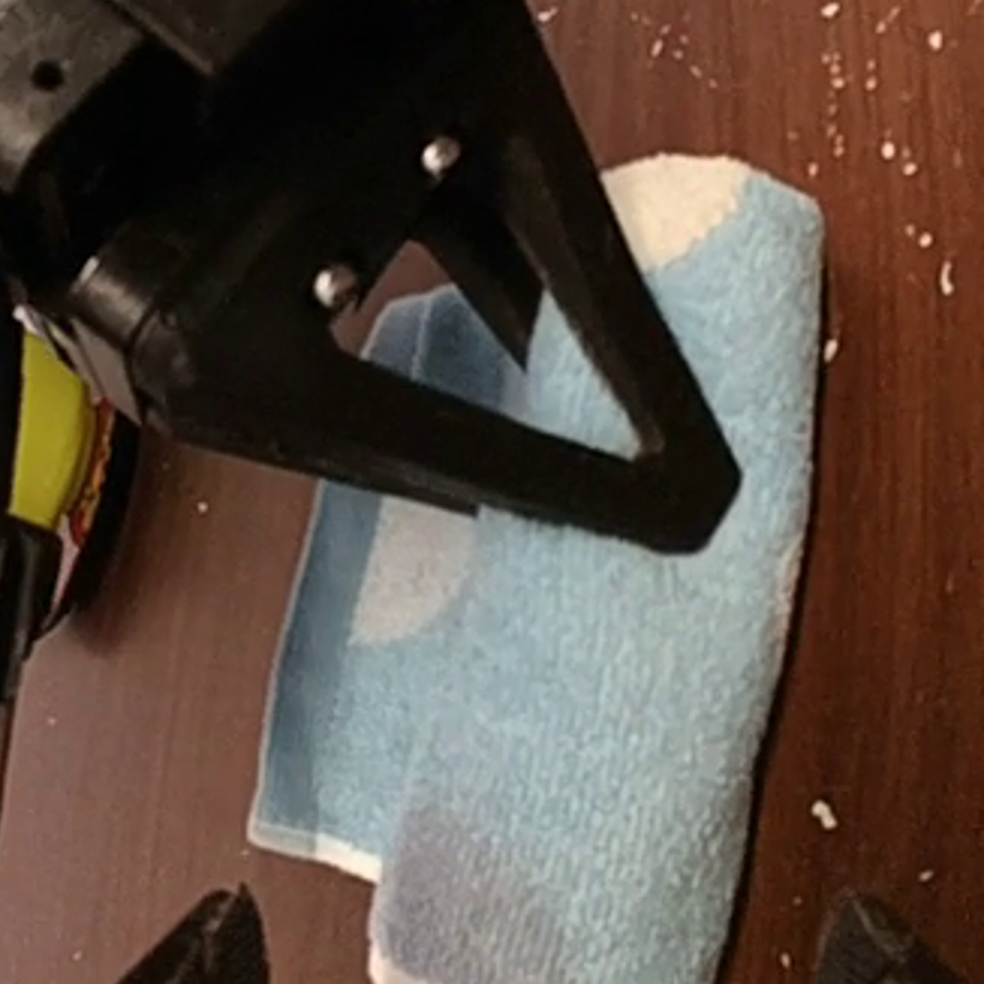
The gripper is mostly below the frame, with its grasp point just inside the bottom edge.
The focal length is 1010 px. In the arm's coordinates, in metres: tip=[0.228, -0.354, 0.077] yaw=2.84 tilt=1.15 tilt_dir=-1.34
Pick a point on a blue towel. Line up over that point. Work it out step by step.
Blue towel: pixel (519, 711)
Where the gripper would land: (866, 926)
Error right in the image ≈ -0.026 m
Error up in the image ≈ 0.032 m
Image right, in the arm's axes = (cos(yaw), sin(yaw)) = (cos(2.84), sin(2.84)) = (-0.955, 0.297)
Image up, in the arm's axes = (-sin(yaw), cos(yaw)) = (-0.297, -0.955)
Move = error right × image right + error up × image up = -0.026 × (-0.955, 0.297) + 0.032 × (-0.297, -0.955) = (0.015, -0.038) m
New position = tip + move = (0.228, -0.354) + (0.015, -0.038) = (0.243, -0.392) m
Length of the move = √(0.015² + (-0.038)²) = 0.041 m
Lined up before the move (within 0.02 m)? 0.041 ≥ 0.02, so no
